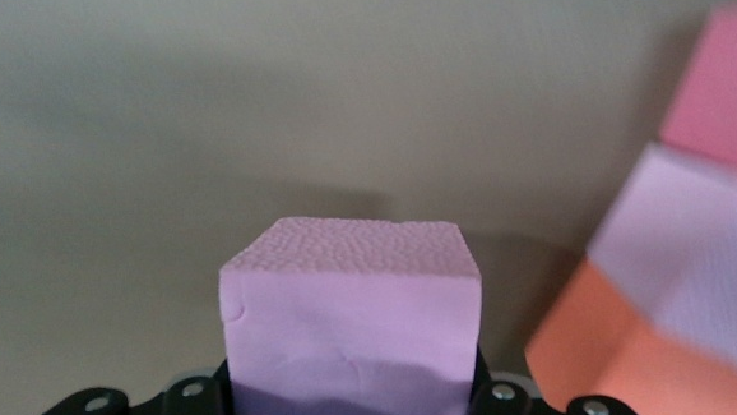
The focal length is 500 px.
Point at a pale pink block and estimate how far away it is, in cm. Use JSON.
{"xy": [351, 317], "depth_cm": 10.7}
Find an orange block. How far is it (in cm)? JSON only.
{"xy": [594, 345], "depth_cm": 19.8}
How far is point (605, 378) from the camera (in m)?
0.185
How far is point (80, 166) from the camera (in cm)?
22.8
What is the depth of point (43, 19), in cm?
21.3
